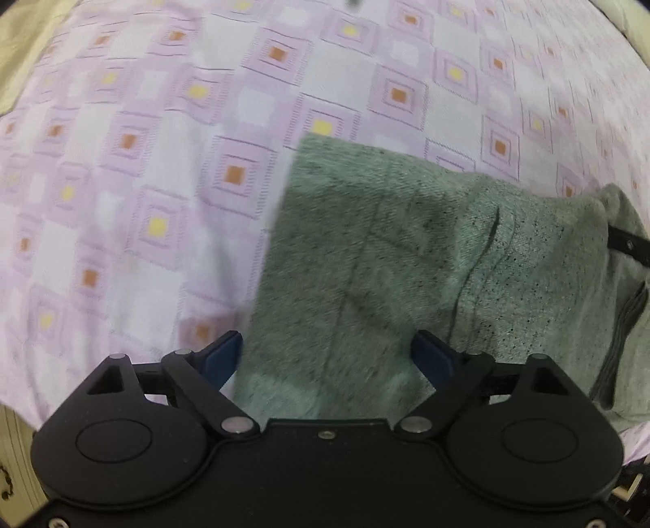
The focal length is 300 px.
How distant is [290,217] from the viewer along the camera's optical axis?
0.497ft

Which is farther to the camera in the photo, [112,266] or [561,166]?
[561,166]

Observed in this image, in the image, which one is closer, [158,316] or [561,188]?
[158,316]

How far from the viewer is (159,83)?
160mm

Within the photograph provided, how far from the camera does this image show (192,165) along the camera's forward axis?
0.163m

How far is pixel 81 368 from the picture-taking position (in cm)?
15.1

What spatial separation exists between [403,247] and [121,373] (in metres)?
0.136

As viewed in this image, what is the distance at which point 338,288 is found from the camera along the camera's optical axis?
0.147 meters

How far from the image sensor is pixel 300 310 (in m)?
0.145

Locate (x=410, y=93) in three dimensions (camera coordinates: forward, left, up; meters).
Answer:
(0.183, -0.057, 0.122)

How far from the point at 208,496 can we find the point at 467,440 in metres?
0.053

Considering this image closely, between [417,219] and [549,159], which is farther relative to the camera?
[549,159]

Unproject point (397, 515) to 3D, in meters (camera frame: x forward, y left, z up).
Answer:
(0.037, -0.012, -0.042)

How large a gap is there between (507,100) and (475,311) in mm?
182

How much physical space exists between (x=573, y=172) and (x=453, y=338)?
8.05 inches

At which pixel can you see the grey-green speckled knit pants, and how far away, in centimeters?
(406, 260), 15.2 centimeters

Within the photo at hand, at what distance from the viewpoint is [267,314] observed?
143mm

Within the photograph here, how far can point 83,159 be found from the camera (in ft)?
0.503
